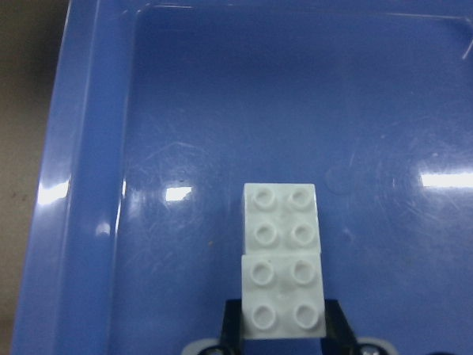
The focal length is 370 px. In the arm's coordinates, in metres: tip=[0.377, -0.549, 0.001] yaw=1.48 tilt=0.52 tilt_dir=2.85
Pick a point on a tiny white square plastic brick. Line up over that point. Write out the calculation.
Tiny white square plastic brick: at (280, 210)
Where the gripper would land: (282, 325)
Offset right in the image ≈ -0.003 m
Offset up in the image ≈ 0.046 m
Image right, in the arm's axes = (cos(yaw), sin(yaw)) = (cos(1.48), sin(1.48)) = (0.091, 0.996)
Image up, in the arm's axes = (-sin(yaw), cos(yaw)) = (-0.996, 0.091)
Move = offset right · image right + offset up · image up = -0.003 · (0.091, 0.996) + 0.046 · (-0.996, 0.091) = (-0.046, 0.001) m
Goal = tip + move = (0.377, -0.549) + (-0.046, 0.001) = (0.331, -0.548) m
Distance to move = √((-0.046)² + 0.001²) = 0.046 m
Lined up to begin with (within 0.02 m)? 0.046 ≥ 0.02, so no
